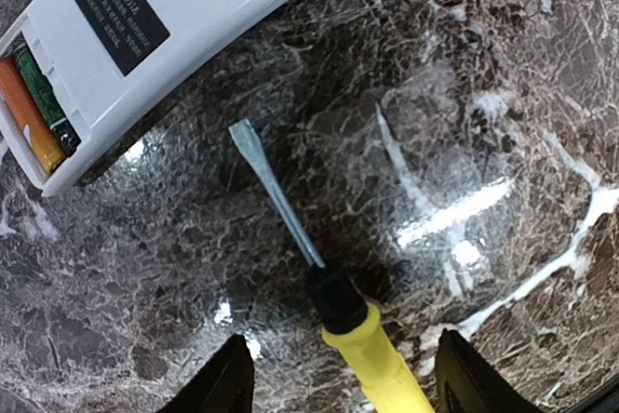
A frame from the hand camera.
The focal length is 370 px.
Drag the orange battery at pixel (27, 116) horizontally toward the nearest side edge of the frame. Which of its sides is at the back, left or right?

Right

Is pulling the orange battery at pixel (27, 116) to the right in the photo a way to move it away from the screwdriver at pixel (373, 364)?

No

